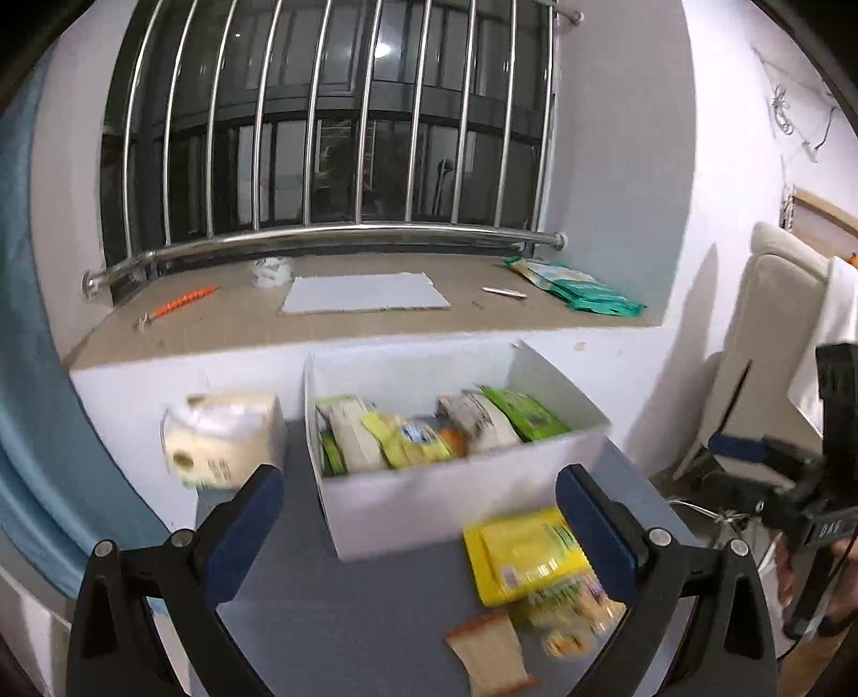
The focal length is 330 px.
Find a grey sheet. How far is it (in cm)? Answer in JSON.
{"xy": [364, 293], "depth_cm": 56.8}
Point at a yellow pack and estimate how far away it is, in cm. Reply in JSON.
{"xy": [408, 442], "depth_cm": 32.1}
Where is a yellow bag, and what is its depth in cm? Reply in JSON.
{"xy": [522, 556], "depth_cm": 25.7}
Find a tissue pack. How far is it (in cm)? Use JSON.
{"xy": [225, 437], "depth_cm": 29.1}
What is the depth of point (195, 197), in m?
0.597
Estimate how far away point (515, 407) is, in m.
0.379
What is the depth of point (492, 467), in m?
0.258
